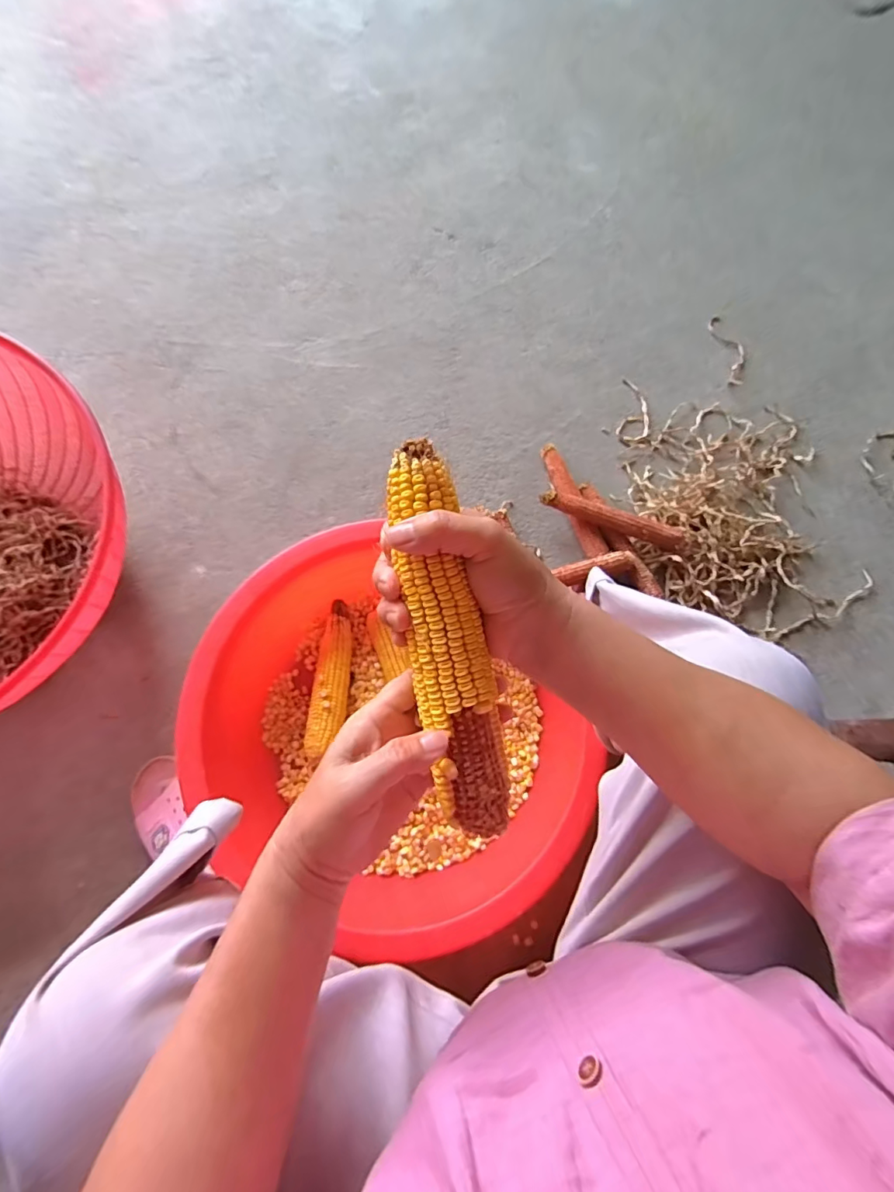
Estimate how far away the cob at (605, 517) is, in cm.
79.3
